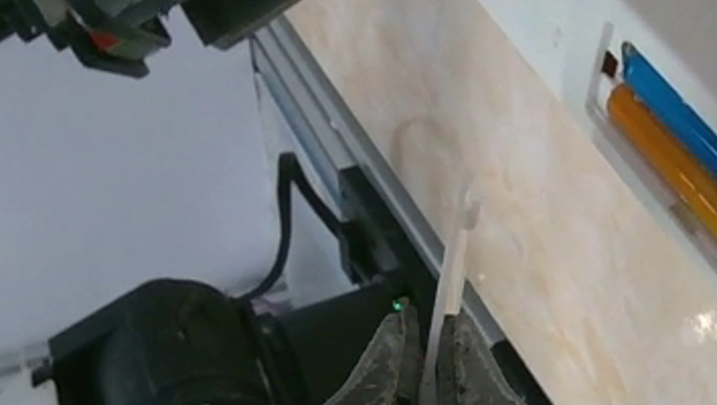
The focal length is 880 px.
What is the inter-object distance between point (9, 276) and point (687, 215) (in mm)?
610

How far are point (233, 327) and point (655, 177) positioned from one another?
231 millimetres

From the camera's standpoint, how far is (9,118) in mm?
607

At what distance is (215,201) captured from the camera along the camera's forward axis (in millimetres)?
702

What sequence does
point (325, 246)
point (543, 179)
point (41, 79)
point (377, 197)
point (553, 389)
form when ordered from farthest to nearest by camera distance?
point (41, 79)
point (325, 246)
point (377, 197)
point (553, 389)
point (543, 179)

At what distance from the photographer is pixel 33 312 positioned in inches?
27.69

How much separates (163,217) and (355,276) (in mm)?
285

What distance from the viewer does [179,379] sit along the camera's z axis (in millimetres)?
332

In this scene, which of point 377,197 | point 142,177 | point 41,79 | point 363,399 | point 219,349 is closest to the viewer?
point 363,399

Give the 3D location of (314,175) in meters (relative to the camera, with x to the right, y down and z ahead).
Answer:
(-0.025, -0.017, 0.549)

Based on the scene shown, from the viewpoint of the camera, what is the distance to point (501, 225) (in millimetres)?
297

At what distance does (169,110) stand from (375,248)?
0.899ft

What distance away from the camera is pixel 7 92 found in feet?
1.96

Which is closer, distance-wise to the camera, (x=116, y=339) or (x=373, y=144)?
(x=116, y=339)

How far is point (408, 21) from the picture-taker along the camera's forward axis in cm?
32.9

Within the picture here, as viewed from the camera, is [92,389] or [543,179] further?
[92,389]

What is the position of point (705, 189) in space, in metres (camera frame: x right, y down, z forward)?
(0.063, -0.002, 0.152)

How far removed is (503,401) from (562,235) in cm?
16.0

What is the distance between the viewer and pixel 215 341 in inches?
13.79

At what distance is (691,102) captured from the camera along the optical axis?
0.14 metres

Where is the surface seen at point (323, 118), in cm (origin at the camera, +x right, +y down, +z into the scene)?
(-1.8, -4.7, 50.1)

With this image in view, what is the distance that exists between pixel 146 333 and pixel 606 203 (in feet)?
0.66
